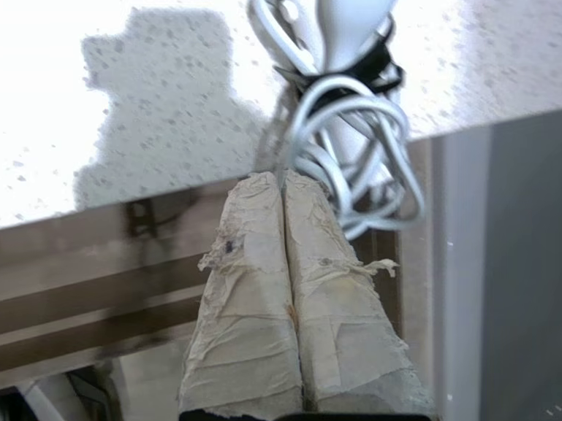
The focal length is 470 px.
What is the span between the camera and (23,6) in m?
0.19

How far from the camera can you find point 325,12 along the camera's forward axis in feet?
0.66

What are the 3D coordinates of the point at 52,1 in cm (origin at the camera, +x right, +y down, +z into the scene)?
(-9.6, -8.8, 19.0)

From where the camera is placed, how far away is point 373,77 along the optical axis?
21.7 centimetres

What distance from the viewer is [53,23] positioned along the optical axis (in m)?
0.19

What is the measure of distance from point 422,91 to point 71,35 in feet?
0.62

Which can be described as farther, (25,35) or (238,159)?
(238,159)

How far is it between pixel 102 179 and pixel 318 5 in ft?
0.41

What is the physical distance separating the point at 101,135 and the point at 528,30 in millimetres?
255

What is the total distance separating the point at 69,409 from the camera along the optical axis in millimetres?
902

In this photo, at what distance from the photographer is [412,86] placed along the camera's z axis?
0.907 feet

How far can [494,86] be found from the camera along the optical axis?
0.30m

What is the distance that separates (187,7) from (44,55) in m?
0.07

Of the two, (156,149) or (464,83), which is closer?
(156,149)

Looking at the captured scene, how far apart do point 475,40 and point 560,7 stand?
0.206 ft

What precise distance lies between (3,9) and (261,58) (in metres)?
0.12

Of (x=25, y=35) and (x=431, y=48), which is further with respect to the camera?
(x=431, y=48)

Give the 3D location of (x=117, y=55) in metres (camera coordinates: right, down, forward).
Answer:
(-0.073, -0.069, 0.205)

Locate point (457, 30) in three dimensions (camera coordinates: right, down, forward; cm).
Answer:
(9.9, -10.2, 27.8)

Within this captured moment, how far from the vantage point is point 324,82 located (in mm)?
210

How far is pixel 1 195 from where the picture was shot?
0.661 ft
